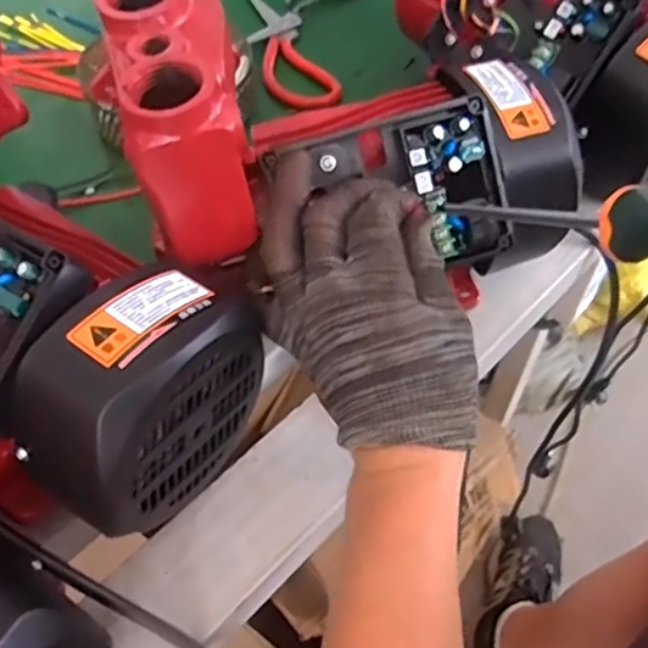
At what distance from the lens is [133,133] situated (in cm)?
29.5

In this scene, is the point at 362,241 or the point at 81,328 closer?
the point at 81,328

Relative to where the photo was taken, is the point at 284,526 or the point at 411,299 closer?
the point at 411,299

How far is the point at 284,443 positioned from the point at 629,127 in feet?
1.01

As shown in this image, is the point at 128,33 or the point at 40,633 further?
the point at 128,33

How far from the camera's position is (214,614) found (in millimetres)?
357

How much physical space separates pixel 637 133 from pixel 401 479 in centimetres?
30.0

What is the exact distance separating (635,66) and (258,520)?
0.37 meters

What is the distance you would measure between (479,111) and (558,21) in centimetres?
14.5

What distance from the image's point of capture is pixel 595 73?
455 mm

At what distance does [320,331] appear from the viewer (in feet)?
1.09

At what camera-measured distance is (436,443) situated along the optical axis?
320mm

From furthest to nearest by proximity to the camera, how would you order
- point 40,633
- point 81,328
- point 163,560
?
1. point 163,560
2. point 81,328
3. point 40,633

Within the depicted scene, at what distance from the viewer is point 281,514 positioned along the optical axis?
1.290 ft

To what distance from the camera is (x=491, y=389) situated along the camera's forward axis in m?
1.06

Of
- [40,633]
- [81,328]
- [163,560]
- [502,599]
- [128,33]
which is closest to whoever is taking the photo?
[40,633]

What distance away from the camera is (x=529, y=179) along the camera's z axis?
1.278 ft

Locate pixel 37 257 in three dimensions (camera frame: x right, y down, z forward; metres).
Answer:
(-0.122, -0.028, 0.298)

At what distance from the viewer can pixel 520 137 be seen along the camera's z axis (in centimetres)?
38.9

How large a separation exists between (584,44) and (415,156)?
171 millimetres

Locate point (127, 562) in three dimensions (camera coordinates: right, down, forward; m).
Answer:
(-0.108, 0.131, 0.382)

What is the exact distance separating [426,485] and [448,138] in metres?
0.19

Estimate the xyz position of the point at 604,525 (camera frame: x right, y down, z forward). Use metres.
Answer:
(0.489, 0.351, 1.189)
